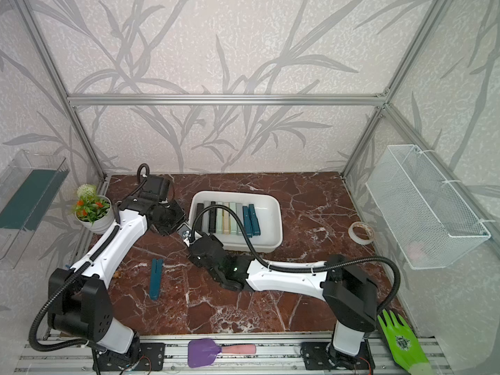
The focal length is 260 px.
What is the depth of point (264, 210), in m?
1.093
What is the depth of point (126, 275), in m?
0.913
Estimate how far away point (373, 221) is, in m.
1.070
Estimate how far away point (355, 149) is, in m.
1.147
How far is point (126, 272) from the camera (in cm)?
92.1
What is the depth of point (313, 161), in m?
1.230
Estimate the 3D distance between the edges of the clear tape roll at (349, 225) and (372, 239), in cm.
9.9
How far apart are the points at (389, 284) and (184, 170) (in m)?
0.946
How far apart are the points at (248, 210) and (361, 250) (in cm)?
45.5
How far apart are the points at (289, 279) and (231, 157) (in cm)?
77.5
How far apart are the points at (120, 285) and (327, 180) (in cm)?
100.2
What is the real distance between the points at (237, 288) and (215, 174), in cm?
71.8
